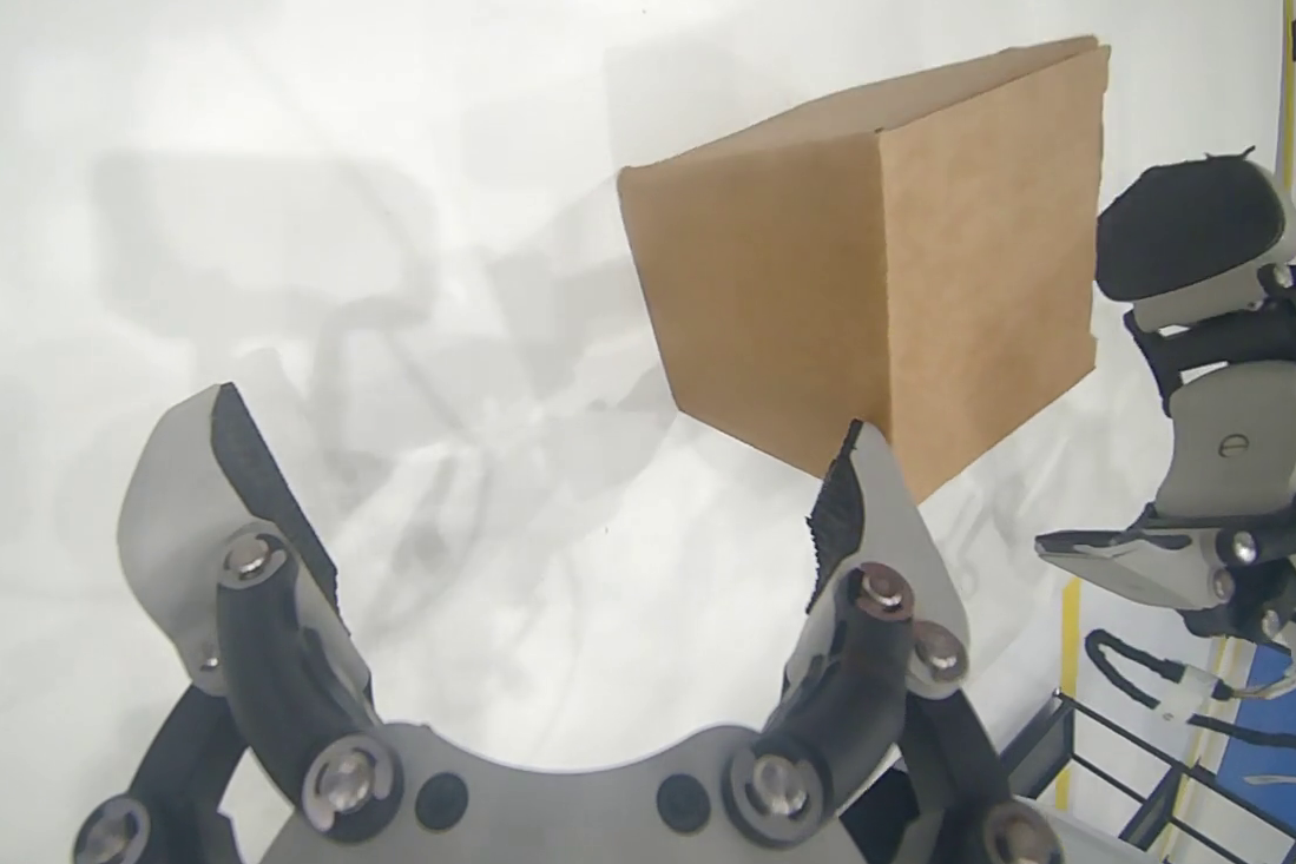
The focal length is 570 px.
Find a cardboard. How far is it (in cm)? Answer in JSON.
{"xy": [882, 252], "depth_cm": 10.4}
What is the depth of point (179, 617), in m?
0.08
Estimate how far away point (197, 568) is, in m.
0.08
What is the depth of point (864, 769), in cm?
6.5
